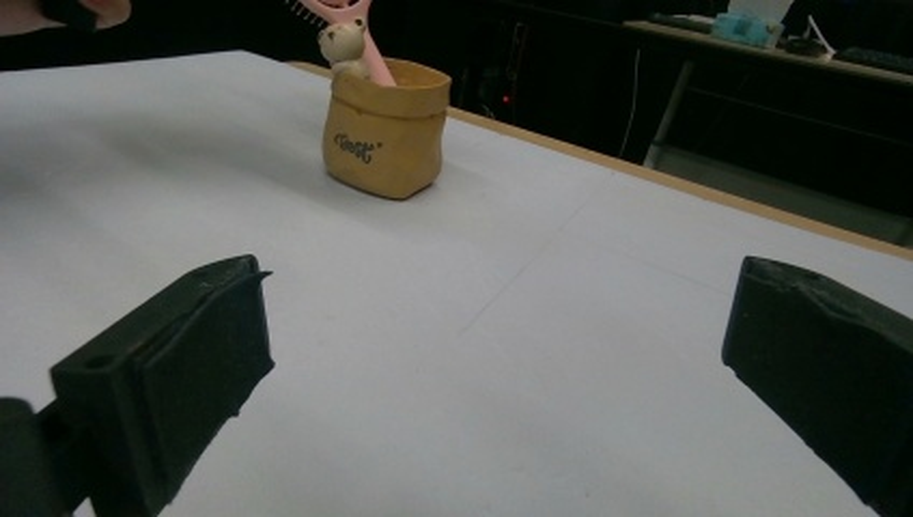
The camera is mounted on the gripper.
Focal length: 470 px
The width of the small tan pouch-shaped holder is 7.8 cm.
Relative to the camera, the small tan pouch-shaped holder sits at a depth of 28.8 cm.
